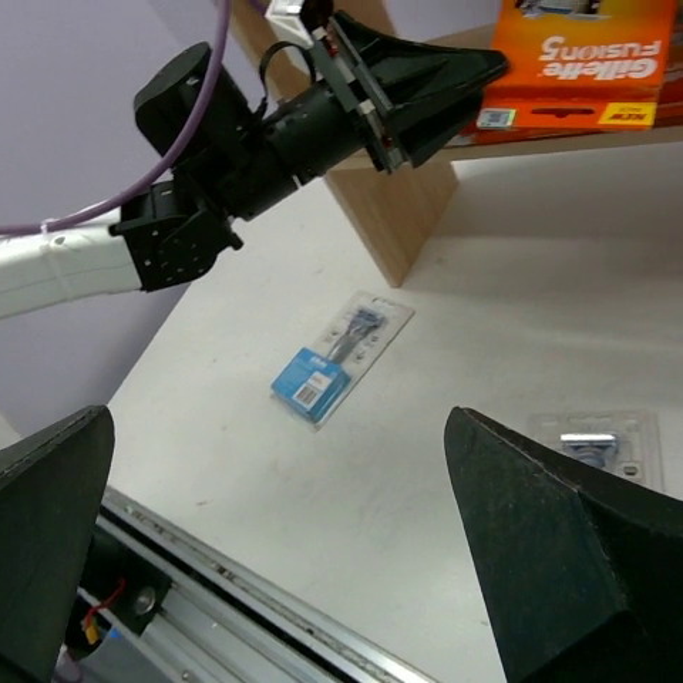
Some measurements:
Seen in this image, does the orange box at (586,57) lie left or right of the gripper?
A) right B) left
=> A)
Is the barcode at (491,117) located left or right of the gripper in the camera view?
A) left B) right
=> B)
